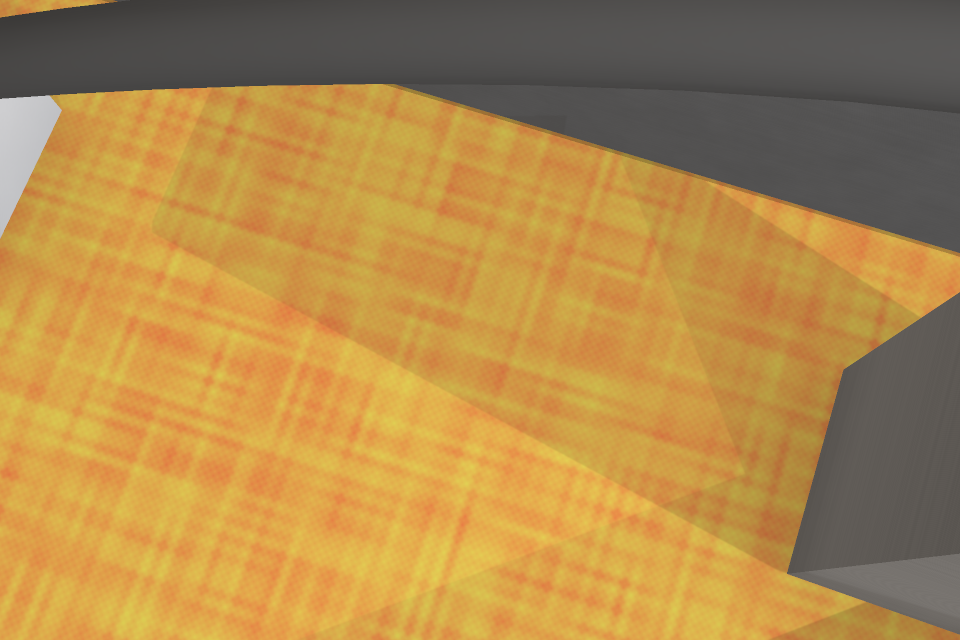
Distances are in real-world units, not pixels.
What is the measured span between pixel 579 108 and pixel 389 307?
38.3 cm

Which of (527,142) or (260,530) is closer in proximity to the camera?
(260,530)

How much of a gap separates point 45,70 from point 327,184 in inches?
5.96

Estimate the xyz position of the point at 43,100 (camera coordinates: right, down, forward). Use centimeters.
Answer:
(-12.4, -6.2, 32.0)

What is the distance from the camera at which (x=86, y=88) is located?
180 mm

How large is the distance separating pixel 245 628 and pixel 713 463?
133 millimetres

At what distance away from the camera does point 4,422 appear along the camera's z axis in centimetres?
31.1

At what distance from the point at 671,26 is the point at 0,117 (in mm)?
231

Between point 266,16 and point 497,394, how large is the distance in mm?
175

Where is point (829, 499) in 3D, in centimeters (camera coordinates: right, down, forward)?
(8.7, 4.5, 28.1)

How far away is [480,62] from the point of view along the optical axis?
140 mm

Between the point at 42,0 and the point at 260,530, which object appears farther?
the point at 42,0

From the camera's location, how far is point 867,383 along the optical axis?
0.28 meters

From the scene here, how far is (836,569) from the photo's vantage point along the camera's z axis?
0.848 feet

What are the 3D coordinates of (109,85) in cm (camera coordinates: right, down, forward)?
(-5.8, -3.6, 17.5)

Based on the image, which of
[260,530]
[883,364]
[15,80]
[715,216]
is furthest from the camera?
[715,216]

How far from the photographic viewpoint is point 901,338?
0.27 metres

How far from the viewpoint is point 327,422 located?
1.020 ft

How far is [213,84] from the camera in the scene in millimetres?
165

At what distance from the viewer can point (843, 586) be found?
283mm

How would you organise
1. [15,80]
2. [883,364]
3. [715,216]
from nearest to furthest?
[15,80] < [883,364] < [715,216]

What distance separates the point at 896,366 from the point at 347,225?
0.504ft

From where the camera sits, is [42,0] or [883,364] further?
[42,0]
